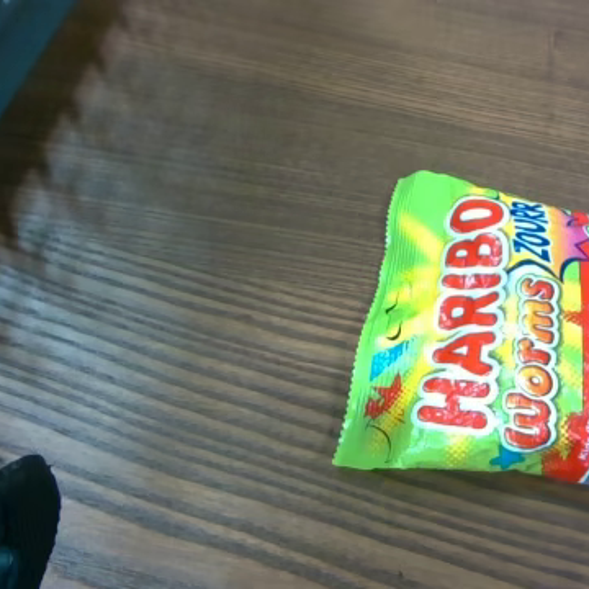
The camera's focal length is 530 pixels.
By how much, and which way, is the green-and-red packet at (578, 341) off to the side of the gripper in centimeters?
right: 8.5
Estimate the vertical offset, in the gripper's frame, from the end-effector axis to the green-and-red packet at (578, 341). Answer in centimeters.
down: 2.3
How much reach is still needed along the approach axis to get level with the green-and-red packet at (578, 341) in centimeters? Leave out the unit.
8.8
